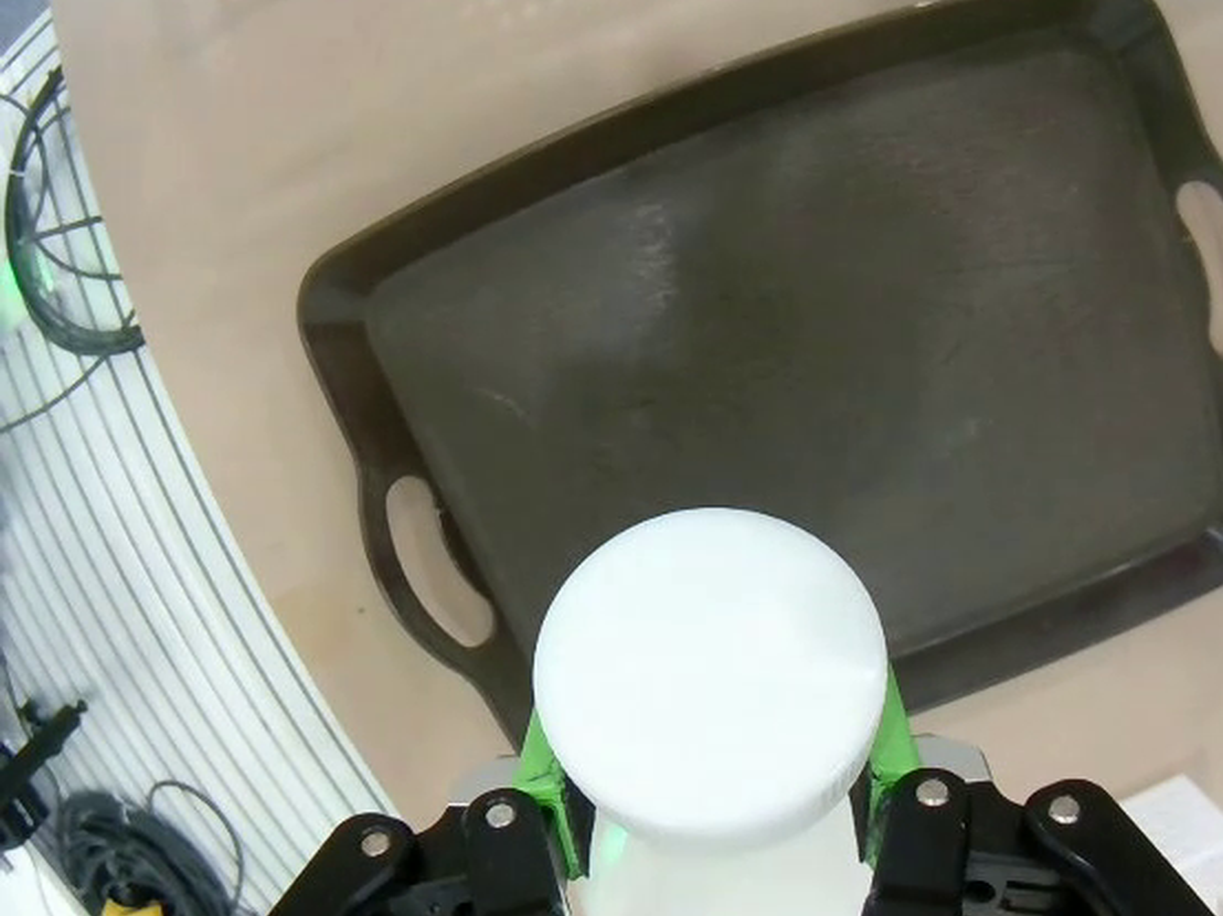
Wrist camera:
Prompt: What would you say the width of the flat white disc is? In centimeters, please.
Response: Around 5.0 centimetres, I'd say.

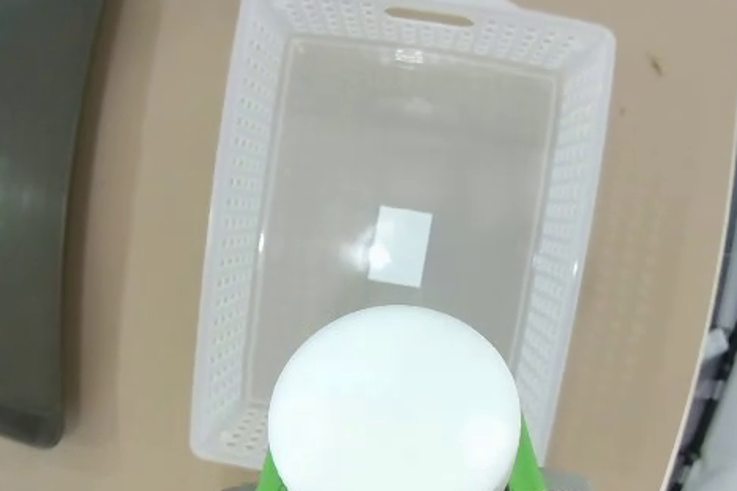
Prompt: What would you say the width of the small white square sticker is? In centimeters, please.
Response: Around 3.8 centimetres, I'd say.

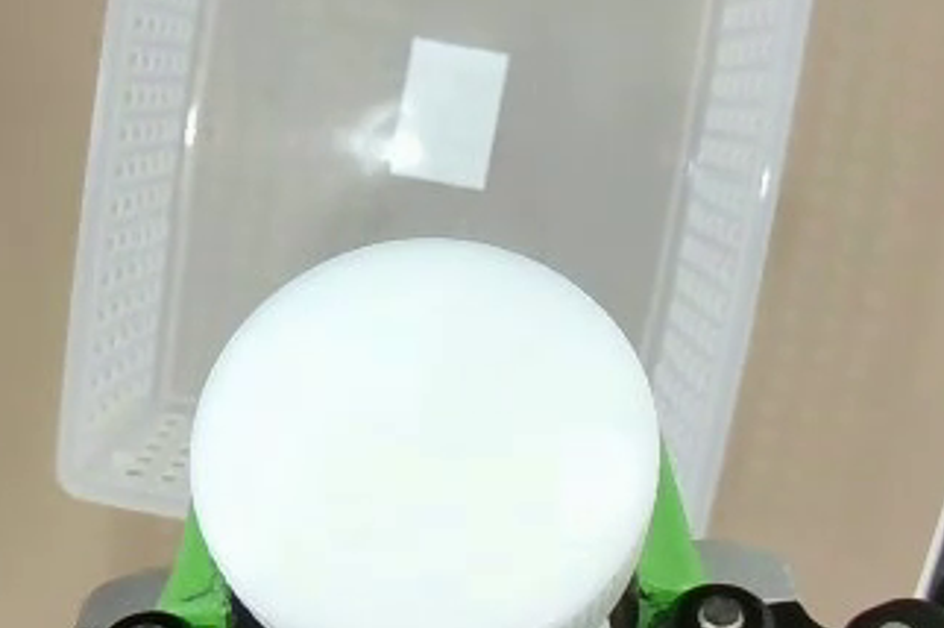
Prompt: What would you say the width of the small white label is? In centimeters, please.
Response: Around 3.6 centimetres, I'd say.

